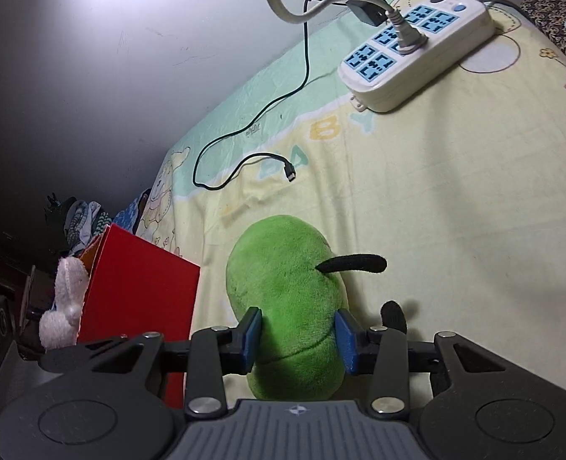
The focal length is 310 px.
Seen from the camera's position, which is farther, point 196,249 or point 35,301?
point 35,301

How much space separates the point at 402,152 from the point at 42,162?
1.145 metres

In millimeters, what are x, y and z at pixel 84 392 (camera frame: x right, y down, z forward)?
(-45, 36, 53)

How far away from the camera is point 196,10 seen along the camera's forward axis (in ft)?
1.535

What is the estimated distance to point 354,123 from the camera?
11.90 inches

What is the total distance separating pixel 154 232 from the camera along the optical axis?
56.7 centimetres

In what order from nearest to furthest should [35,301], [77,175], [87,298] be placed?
1. [87,298]
2. [77,175]
3. [35,301]

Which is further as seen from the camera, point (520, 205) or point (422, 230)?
point (422, 230)

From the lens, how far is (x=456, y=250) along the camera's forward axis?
6.91 inches

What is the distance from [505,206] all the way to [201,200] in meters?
0.405

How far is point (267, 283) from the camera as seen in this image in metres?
0.144

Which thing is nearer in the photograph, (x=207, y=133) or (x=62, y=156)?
(x=207, y=133)

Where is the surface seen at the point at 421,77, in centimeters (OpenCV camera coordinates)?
(12.5, -14.1, 24.3)

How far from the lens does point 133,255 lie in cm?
30.1

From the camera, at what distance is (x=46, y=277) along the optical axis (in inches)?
46.25

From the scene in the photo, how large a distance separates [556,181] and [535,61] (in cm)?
12.8

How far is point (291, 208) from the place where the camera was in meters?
0.308

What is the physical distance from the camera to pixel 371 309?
0.659 feet

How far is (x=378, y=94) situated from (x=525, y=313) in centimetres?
21.7

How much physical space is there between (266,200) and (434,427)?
0.311 m

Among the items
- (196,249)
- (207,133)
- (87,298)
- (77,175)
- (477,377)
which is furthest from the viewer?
(77,175)

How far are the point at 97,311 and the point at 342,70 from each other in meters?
0.346

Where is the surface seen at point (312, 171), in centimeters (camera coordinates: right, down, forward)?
(2.9, -5.8, 30.7)
